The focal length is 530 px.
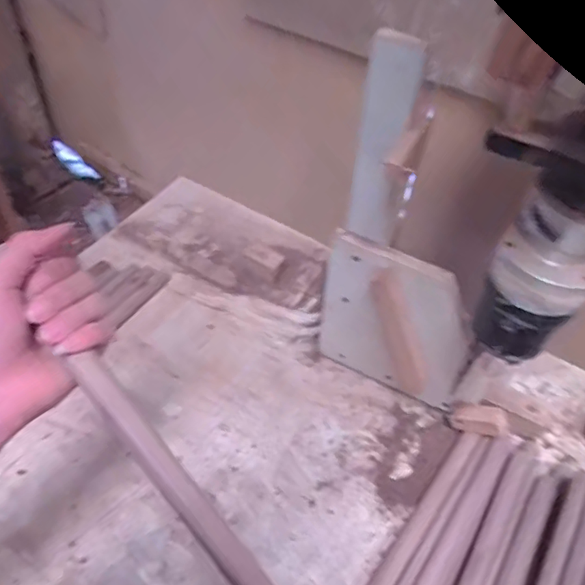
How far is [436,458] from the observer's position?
606 millimetres

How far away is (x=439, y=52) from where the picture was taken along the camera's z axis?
114.0 centimetres

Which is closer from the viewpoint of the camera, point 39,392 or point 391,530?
point 39,392

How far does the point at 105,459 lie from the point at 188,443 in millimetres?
94

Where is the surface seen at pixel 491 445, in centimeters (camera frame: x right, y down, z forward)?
(22.4, 17.2, 59.9)

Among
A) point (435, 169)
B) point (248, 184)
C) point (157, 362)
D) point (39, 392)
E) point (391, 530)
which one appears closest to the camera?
point (39, 392)

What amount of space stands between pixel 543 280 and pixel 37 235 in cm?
36.3

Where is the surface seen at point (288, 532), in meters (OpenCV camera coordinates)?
(-0.005, 0.253, 0.561)

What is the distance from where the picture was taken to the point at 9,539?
540mm

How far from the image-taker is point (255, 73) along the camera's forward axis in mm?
1864

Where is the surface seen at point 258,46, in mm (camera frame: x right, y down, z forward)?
(-110, -803, 1730)

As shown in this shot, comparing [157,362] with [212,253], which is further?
[212,253]

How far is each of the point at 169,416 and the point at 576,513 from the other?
0.44 m

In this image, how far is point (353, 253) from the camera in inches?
21.18

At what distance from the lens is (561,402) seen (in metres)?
0.66

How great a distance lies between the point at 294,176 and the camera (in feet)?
6.94

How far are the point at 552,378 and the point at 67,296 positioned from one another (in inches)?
23.42

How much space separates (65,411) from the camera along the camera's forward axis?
0.63 m

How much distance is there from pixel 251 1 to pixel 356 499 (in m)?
1.40

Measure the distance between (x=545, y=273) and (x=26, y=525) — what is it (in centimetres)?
55.4

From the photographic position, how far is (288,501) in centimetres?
58.2

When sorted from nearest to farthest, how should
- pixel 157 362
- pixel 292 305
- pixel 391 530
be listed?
pixel 391 530
pixel 157 362
pixel 292 305

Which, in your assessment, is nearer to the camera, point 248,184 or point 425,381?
point 425,381
